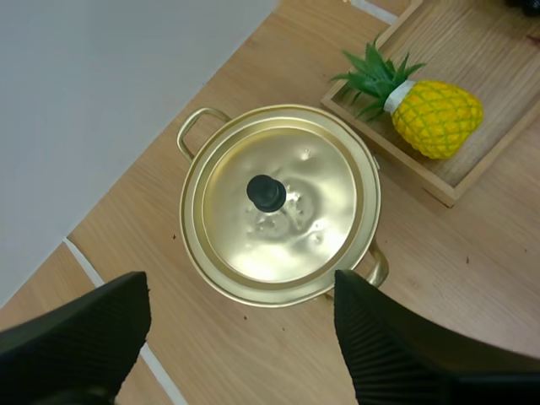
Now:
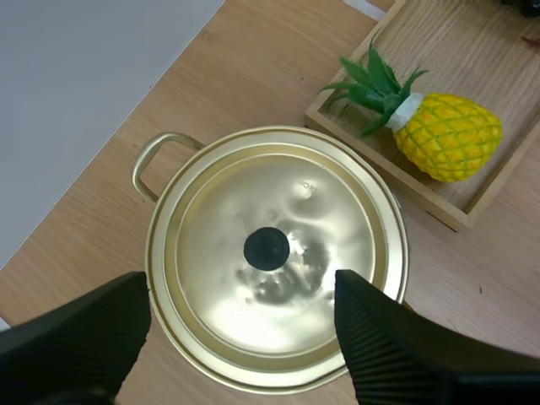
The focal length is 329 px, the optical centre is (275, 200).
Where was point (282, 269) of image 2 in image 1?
[278, 212]
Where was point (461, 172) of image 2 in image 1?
[443, 146]
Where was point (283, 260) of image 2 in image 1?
[280, 205]
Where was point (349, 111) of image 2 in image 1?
[360, 100]
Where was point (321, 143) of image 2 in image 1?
[320, 117]
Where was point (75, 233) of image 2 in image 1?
[137, 193]
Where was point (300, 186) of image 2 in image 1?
[302, 151]
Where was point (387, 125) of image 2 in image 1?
[385, 109]
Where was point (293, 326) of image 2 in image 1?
[284, 257]
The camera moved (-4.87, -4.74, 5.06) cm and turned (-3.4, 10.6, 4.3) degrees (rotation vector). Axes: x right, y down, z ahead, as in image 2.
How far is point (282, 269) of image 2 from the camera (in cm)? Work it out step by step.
In image 1: (278, 212)
Lens distortion: small
With the camera's turn undone = (278, 212) rotated by (3.4, -10.6, -4.3) degrees = (217, 195)
Parallax in y = 195 − 269 = -74 px
Pixels from centre = 195 − 200 = -5 px
Depth = (focal length × move down − pixels from centre × move ahead) ÷ parallax = (329 × (-4.74) − (-5) × 5.06) ÷ (-74) = (-1559.46 − (-25.3)) ÷ (-74) = -1534.16 ÷ (-74) = 20.7 cm
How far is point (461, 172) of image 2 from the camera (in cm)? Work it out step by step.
In image 1: (443, 146)
Lens distortion: small
With the camera's turn undone = (443, 146) rotated by (3.4, -10.6, -4.3) degrees = (369, 121)
Parallax in x = 369 − 461 = -92 px
Pixels from centre = 369 − 275 = 94 px
Depth = (focal length × move right − pixels from centre × move ahead) ÷ parallax = (329 × (-4.87) − 94 × 5.06) ÷ (-92) = (-1602.23 − 475.64) ÷ (-92) = -2077.87 ÷ (-92) = 22.6 cm
